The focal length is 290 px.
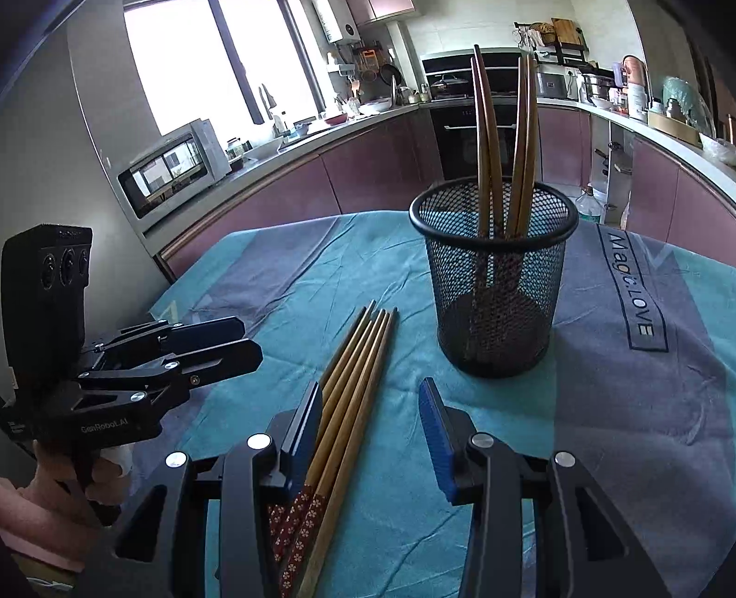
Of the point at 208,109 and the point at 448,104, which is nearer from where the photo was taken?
the point at 208,109

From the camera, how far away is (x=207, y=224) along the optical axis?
0.645 meters

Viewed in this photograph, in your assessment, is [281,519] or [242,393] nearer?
[281,519]

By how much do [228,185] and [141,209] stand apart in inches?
11.39

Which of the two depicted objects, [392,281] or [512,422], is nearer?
[512,422]

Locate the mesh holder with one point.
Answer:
(495,285)

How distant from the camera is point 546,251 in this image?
0.103 m

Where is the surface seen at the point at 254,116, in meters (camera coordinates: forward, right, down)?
(1.380, -0.682, -1.122)

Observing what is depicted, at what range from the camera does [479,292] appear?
12.6cm

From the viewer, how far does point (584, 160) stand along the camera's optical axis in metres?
1.450

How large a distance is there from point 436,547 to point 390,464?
0.054 meters

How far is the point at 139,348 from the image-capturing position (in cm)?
14.1

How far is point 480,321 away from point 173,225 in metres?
0.708

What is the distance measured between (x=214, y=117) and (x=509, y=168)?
80.51 inches

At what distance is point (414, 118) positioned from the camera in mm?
1864

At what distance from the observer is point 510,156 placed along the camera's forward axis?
1781mm

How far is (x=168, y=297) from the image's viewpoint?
399mm

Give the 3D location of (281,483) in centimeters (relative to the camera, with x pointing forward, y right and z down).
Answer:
(6.2, -2.3, 4.9)
